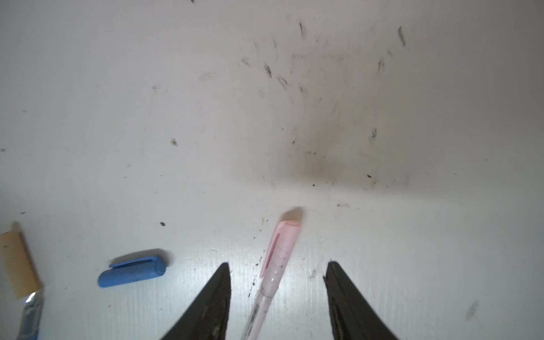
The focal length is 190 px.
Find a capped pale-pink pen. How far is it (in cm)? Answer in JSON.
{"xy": [280, 258], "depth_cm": 15.5}
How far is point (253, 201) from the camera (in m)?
0.155
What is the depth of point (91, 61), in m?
0.164
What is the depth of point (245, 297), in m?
0.161
